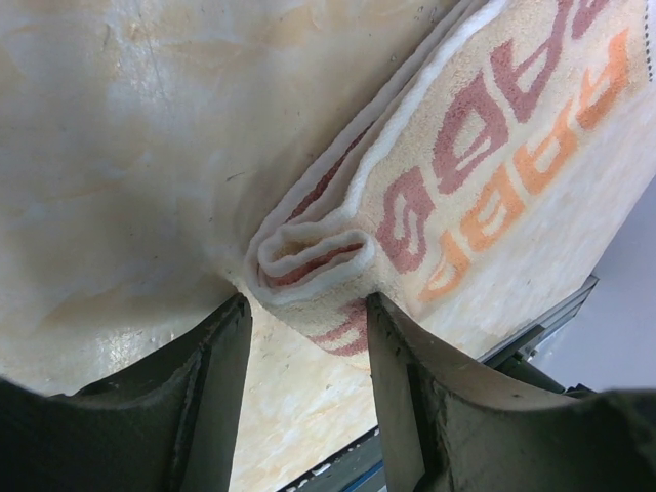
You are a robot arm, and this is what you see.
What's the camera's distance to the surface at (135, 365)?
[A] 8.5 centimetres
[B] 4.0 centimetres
A
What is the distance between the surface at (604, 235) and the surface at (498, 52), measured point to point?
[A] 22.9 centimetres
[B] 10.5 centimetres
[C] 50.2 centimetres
C
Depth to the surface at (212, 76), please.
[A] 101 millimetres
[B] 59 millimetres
A
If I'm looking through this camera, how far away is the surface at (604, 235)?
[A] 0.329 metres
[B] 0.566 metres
B
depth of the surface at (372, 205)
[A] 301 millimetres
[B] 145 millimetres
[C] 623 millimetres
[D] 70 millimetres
B
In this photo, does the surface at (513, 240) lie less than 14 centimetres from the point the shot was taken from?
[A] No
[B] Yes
A
